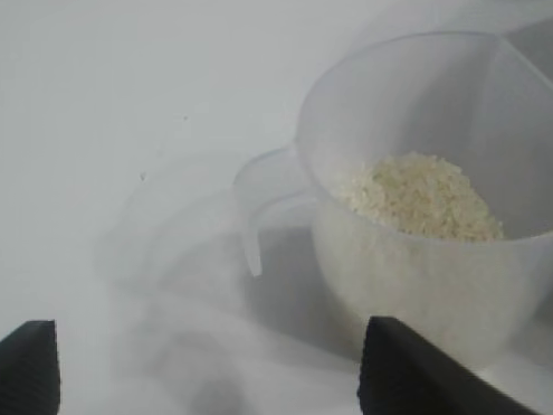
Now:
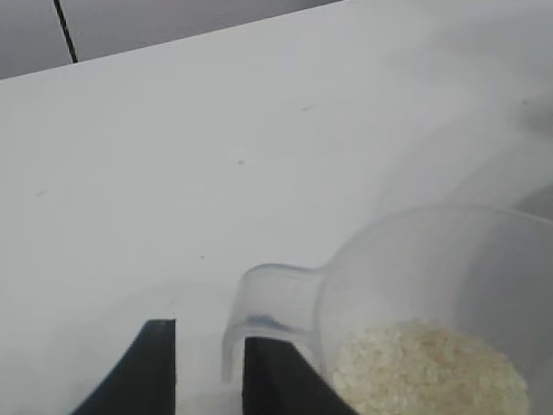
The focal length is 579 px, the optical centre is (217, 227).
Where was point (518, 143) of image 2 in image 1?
[455, 10]
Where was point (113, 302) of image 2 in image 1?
[92, 166]
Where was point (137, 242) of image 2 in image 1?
[113, 118]
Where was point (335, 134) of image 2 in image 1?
[291, 15]
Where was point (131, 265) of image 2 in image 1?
[107, 136]
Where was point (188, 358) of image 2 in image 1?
[154, 203]
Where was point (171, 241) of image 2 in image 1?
[142, 115]
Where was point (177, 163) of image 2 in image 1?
[148, 51]
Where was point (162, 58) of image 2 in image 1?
out of view
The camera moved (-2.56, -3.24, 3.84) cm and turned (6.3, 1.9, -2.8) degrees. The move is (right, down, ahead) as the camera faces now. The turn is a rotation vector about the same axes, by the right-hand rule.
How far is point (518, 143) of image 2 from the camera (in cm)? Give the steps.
Match in image 1: (455, 10)
Lens distortion: small
With the camera's turn undone = (455, 10) rotated by (-6.3, -1.9, 2.8) degrees = (434, 93)
Disparity in x = 434 - 518 = -84 px
Pixels from centre = 434 - 217 = 217 px
Depth = (focal length * move right - pixels from centre * move ahead) / disparity = (579 * (-2.56) - 217 * 3.84) / (-84) = (-1482.24 - 833.28) / (-84) = -2315.52 / (-84) = 27.6 cm
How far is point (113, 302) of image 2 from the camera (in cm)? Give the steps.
Match in image 1: (92, 166)
Lens distortion: small
With the camera's turn undone = (92, 166) rotated by (-6.3, -1.9, 2.8) degrees = (74, 223)
Disparity in y = 223 - 302 = -79 px
Pixels from centre = 223 - 227 = -4 px
Depth = (focal length * move down - pixels from centre * move ahead) / disparity = (579 * (-3.24) - (-4) * 3.84) / (-79) = (-1875.96 - (-15.36)) / (-79) = -1860.6 / (-79) = 23.6 cm
